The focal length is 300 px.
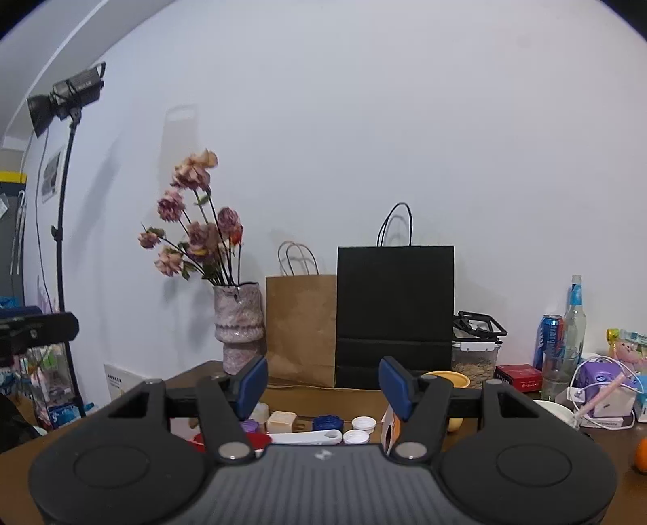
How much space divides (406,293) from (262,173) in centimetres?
52.5

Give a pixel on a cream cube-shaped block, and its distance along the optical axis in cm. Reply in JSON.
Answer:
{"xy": [281, 422], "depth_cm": 46.3}

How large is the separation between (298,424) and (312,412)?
0.120 feet

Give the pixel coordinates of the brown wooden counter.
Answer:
[193, 374]

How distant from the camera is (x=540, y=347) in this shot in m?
0.59

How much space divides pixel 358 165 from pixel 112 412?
761 millimetres

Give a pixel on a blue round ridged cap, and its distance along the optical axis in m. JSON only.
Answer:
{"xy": [327, 422], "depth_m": 0.483}

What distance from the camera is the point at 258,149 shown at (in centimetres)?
80.3

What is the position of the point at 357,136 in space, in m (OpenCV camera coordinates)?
(0.085, -0.405, 0.713)

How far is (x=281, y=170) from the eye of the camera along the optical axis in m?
0.79

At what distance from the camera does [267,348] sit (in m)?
0.80

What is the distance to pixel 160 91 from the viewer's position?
92.1cm

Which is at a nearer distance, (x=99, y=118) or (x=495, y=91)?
(x=495, y=91)

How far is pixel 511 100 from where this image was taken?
1.857 ft

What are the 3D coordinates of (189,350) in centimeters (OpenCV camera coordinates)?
(-46.7, 20.5, 95.8)

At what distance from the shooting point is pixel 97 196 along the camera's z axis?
1088 mm

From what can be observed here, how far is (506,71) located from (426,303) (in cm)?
70.9

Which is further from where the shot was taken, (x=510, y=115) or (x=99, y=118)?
(x=99, y=118)

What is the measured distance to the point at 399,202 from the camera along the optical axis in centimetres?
69.9

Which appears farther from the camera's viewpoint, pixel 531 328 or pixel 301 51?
pixel 301 51

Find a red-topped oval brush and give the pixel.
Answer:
(255,439)
